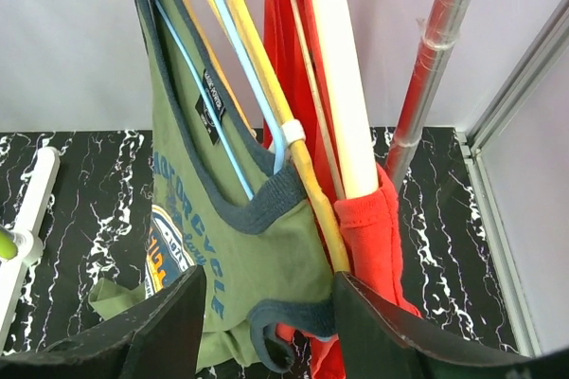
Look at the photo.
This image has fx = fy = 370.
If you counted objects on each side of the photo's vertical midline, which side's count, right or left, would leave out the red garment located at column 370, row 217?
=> left
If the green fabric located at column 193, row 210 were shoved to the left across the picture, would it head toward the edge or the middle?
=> the edge
